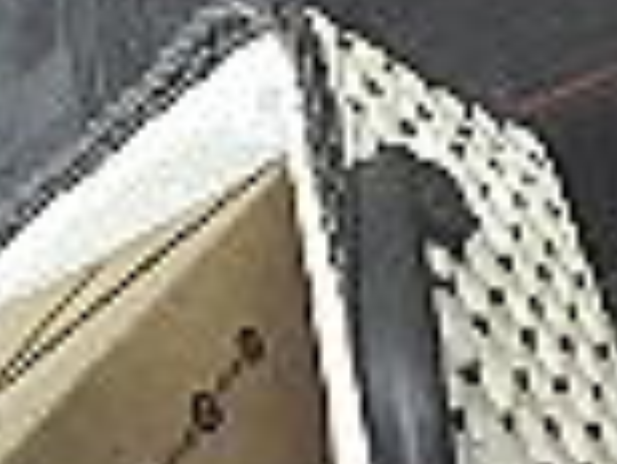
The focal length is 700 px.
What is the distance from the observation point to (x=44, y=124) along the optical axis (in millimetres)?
1740

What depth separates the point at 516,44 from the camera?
3.031 ft

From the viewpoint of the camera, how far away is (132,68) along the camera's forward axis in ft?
4.933

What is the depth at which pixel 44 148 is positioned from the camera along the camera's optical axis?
5.691 ft

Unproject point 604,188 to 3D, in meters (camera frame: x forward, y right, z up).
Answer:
(0.843, 0.360, 0.054)

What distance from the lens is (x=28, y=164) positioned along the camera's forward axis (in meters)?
1.784

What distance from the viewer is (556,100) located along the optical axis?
0.885m

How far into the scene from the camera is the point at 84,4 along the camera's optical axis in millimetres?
1644

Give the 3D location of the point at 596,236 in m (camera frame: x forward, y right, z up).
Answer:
(0.853, 0.353, -0.005)

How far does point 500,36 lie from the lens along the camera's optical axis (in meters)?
0.938

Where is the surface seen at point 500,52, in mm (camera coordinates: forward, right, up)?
(938, 262, 246)

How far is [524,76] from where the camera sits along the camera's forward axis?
0.916 m
